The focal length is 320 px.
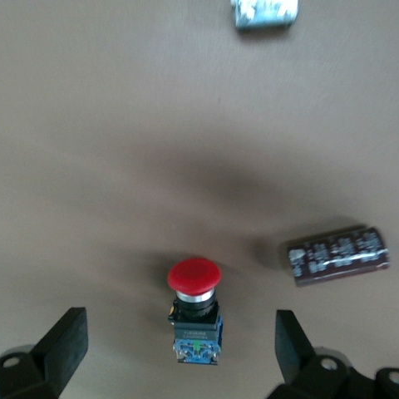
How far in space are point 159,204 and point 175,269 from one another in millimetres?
50

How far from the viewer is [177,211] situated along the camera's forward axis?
242 millimetres

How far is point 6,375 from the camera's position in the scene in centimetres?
10.0

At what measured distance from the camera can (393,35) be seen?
0.189 m

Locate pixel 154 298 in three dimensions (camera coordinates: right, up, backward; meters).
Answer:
(-0.038, -0.082, -0.269)

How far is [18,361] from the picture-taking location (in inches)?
4.26

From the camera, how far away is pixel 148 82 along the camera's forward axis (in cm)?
21.6

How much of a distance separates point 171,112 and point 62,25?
0.091 meters

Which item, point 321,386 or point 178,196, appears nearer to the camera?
point 321,386

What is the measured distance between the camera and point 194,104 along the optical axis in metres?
0.217

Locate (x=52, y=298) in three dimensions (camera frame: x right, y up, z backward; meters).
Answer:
(-0.129, -0.087, -0.283)

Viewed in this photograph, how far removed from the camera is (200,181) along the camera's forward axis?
232 millimetres

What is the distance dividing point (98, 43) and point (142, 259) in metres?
0.160

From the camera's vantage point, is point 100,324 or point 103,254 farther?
point 100,324

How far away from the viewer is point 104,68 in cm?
21.7

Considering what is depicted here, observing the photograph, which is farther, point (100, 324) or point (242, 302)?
point (100, 324)

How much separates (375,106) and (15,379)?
0.750ft
